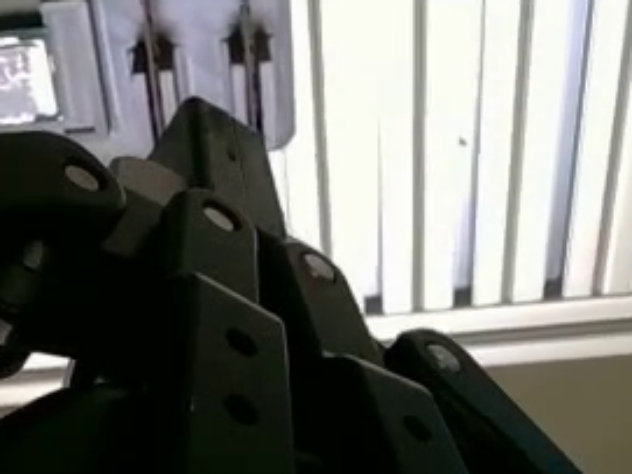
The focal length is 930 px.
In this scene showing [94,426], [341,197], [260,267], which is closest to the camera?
[94,426]

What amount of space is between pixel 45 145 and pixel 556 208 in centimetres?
32.7

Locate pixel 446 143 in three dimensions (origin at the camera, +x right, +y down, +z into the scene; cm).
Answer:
(5.2, -3.8, 38.6)

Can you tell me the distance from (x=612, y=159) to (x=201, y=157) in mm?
290

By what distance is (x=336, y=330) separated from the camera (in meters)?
0.116

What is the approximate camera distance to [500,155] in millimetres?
392

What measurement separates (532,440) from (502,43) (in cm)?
27.5

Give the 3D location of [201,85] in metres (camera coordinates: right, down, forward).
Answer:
(-0.044, -0.058, 0.347)

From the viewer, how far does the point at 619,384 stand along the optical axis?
47.5cm

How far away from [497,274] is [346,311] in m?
0.312

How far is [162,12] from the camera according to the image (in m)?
0.330

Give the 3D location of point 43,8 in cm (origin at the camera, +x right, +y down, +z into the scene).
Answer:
(-9.6, -8.1, 31.3)

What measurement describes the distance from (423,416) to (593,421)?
1.357 feet

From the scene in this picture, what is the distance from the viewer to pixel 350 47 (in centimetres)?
35.6

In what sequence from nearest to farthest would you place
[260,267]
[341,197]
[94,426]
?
[94,426]
[260,267]
[341,197]

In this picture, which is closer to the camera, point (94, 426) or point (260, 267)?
point (94, 426)

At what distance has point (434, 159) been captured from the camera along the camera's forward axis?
38.9 centimetres

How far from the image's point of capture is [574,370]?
467 millimetres

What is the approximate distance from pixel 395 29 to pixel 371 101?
0.031 meters

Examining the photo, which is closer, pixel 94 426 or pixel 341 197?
pixel 94 426

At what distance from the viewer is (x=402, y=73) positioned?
365mm

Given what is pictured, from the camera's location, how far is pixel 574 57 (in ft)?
1.216
